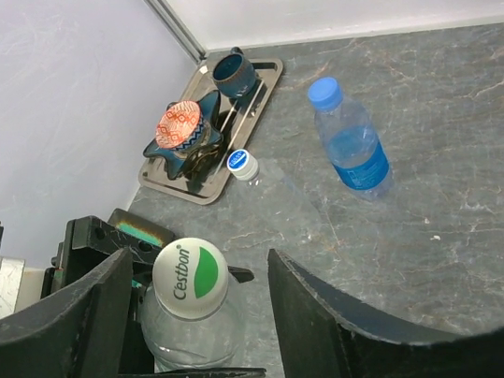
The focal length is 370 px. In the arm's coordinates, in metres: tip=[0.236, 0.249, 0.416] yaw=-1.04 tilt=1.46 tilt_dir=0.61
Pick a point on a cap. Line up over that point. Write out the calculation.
Cap: pixel (191, 273)
Going straight down, the gripper lands at: (214, 266)
Error right in the image ≈ -0.010 m
Error up in the image ≈ -0.002 m
Image right, in the arm's axes = (cos(yaw), sin(yaw)) = (cos(-1.04), sin(-1.04)) = (0.506, -0.862)
Image up, in the arm's axes = (-sin(yaw), cos(yaw)) = (0.862, 0.506)
Move = error right × image right + error up × image up = -0.010 × (0.506, -0.862) + (-0.002) × (0.862, 0.506) = (-0.007, 0.008) m
Target = tip + move = (0.236, 0.249) + (-0.007, 0.008) = (0.229, 0.257) m
Distance to move = √((-0.007)² + 0.008²) = 0.011 m
Lined up before moving (within 0.02 m)? 0.011 < 0.02, so yes
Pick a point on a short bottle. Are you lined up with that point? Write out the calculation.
Short bottle: pixel (269, 192)
Going straight down, the gripper lands at: (214, 266)
Error right in the image ≈ -0.059 m, after correcting for the viewing angle (in raw pixels, the point is right of the landing spot)
Error up in the image ≈ 0.190 m
Image right, in the arm's axes = (cos(yaw), sin(yaw)) = (cos(-1.04), sin(-1.04)) = (0.506, -0.862)
Image up, in the arm's axes = (-sin(yaw), cos(yaw)) = (0.862, 0.506)
Move = error right × image right + error up × image up = -0.059 × (0.506, -0.862) + 0.190 × (0.862, 0.506) = (0.134, 0.147) m
Target = tip + move = (0.236, 0.249) + (0.134, 0.147) = (0.370, 0.396) m
Distance to move = √(0.134² + 0.147²) = 0.199 m
Lined up (within 0.02 m)? 0.199 ≥ 0.02, so no
